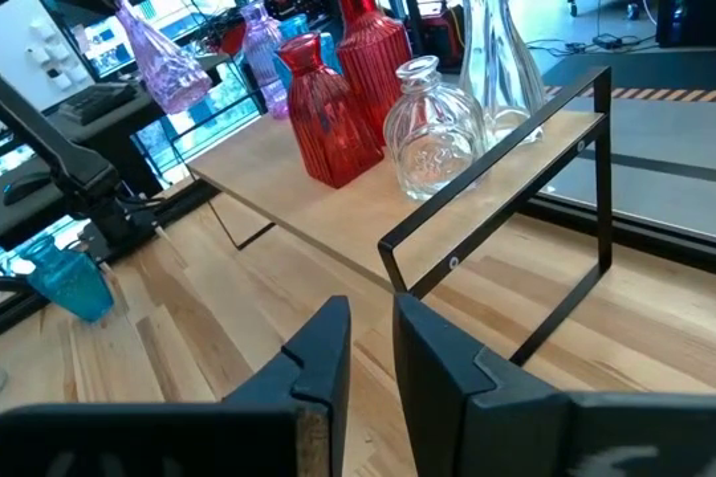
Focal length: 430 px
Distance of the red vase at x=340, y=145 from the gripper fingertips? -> 9.7 in
